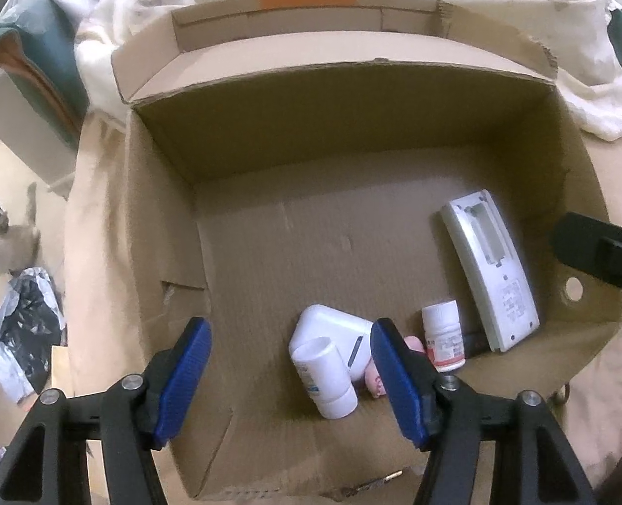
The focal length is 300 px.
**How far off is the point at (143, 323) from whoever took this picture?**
0.099 meters

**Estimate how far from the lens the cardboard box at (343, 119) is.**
0.171 meters

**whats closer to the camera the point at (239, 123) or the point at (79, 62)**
the point at (239, 123)

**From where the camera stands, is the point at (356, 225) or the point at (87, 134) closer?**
the point at (356, 225)

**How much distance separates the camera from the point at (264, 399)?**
0.190 meters

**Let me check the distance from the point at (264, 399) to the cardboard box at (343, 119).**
0.190 meters

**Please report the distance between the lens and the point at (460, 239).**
0.207 meters

